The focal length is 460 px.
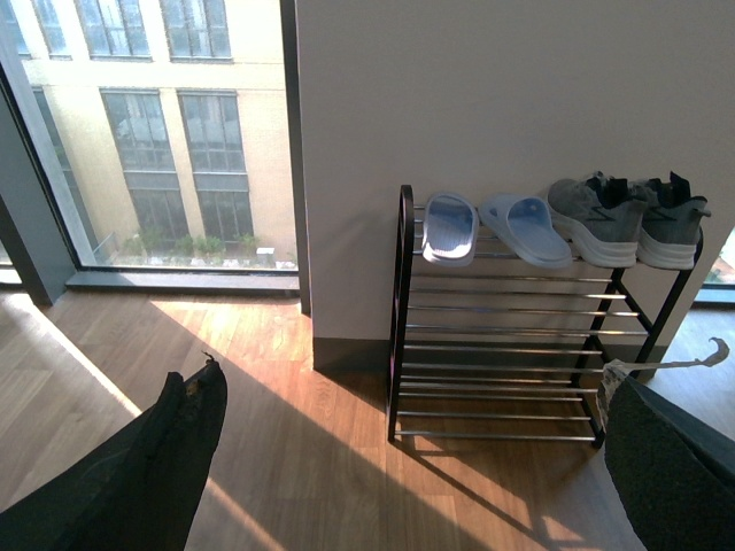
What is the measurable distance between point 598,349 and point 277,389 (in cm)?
76.6

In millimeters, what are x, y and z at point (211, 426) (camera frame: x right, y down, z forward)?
(-31, 29, 92)

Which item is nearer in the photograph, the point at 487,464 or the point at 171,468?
the point at 171,468

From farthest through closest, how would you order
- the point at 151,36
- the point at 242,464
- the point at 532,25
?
the point at 151,36
the point at 242,464
the point at 532,25

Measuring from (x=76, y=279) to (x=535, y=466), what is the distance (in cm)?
148.0

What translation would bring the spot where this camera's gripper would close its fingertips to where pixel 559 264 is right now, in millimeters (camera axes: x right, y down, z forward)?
(288, -48, 602)

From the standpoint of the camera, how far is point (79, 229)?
5.034ft

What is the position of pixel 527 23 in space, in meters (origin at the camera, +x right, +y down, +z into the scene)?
(0.242, -0.389, 0.684)

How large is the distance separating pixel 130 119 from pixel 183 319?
1.983 ft

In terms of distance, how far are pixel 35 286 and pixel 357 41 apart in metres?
1.33

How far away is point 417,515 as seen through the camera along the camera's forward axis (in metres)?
0.84

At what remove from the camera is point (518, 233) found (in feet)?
2.45

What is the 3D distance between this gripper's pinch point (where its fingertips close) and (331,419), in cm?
96.8

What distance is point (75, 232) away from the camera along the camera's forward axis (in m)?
1.52

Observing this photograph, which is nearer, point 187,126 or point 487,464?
point 487,464

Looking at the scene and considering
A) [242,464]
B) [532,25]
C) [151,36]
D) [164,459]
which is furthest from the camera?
[151,36]

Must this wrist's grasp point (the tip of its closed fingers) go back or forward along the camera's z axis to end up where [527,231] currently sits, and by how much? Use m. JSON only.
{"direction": "forward", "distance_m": 0.645}

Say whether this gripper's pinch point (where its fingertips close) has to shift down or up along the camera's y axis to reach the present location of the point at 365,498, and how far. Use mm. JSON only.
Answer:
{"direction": "down", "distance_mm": 392}

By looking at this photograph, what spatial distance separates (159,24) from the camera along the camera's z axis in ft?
3.90

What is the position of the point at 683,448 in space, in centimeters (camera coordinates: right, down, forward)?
(5.2, 2.8, 7.5)

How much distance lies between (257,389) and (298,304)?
358 mm

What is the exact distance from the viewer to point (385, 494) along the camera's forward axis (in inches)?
34.60

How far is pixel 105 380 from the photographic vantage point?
113.9 cm

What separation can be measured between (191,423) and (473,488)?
922 mm

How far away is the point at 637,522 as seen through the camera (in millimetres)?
86

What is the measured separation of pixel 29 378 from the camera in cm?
114.8

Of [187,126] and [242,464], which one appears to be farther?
[187,126]
